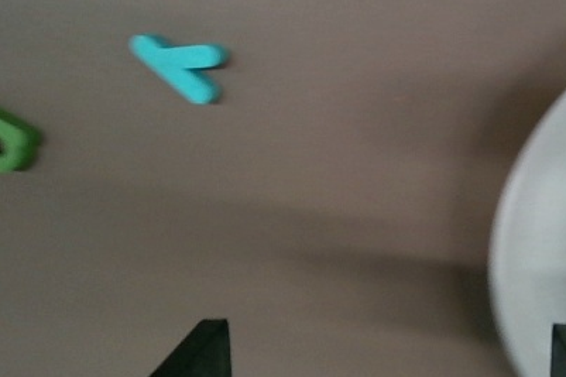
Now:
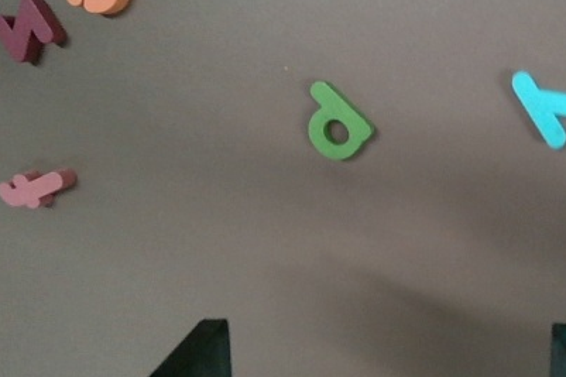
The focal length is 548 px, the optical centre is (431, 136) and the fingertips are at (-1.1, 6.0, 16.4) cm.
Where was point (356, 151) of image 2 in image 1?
[21, 158]
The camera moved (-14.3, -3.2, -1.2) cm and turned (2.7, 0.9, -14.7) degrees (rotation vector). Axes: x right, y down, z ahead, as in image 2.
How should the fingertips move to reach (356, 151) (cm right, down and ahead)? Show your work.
In image 1: (21, 158)
Lens distortion: small
With the camera's turn undone = (21, 158) rotated by (-2.7, -0.9, 14.7) degrees = (13, 77)
Disparity in x = 13 − 356 = -343 px
Pixels from centre = 13 − 431 = -418 px
Depth = (focal length × move right − pixels from centre × move ahead) / disparity = (548 × (-14.3) − (-418) × (-1.2)) / (-343) = (-7836.4 − 501.6) / (-343) = -8338 / (-343) = 24.3 cm
Right of the camera = (x − centre x) × depth / focal length = (356 − 431) × 24.3 / 548 = -3.3 cm
Down from the camera = (y − centre y) × depth / focal length = (151 − 136) × 24.3 / 548 = 0.7 cm
Offset = (right, down, depth) − fingertips = (-3.3, 0.7, 24.3) − (-1.1, 6.0, 16.4) = (-2.2, -5.3, 7.9) cm
Between the fingers? no
